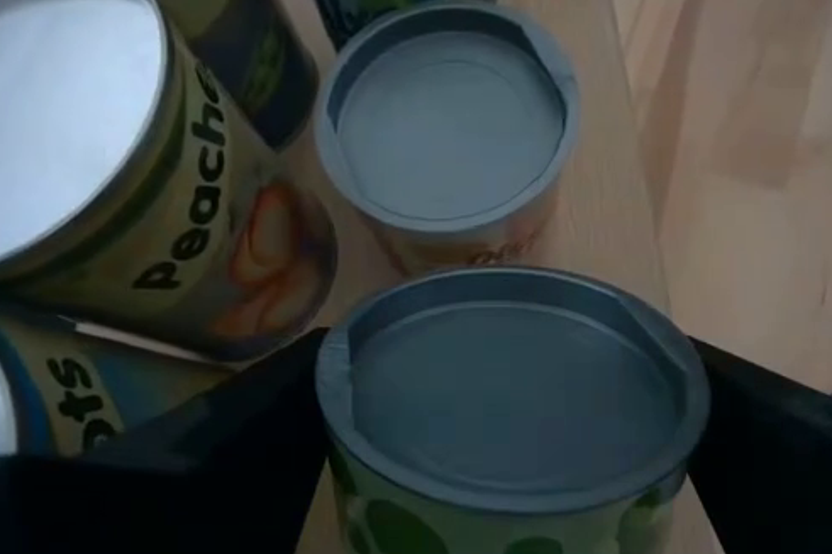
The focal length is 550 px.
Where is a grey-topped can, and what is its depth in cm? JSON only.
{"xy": [507, 397], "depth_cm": 9.5}
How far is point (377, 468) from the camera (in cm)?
7.0
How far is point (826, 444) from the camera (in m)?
0.066
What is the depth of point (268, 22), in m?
0.167
